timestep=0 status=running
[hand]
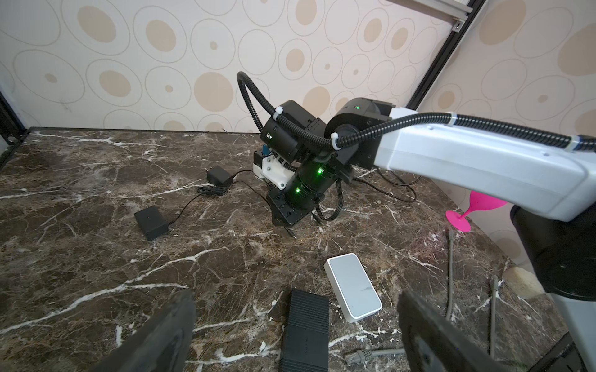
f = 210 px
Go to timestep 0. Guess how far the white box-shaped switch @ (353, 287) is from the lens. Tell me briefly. In camera coordinates, the white box-shaped switch @ (353, 287) has a depth of 382 millimetres.
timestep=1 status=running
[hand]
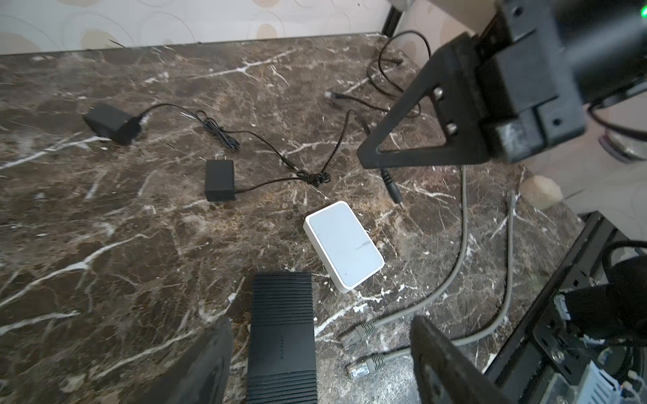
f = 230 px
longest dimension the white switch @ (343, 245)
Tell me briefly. Measured end to end, the white switch @ (343, 245) is approximately 104 millimetres.
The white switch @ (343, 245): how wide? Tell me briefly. To fit around the white switch @ (343, 245), the fingers should spread 74 millimetres.
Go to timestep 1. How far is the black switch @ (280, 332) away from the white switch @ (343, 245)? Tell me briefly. The 3D distance between the black switch @ (280, 332) and the white switch @ (343, 245) comes to 121 millimetres.
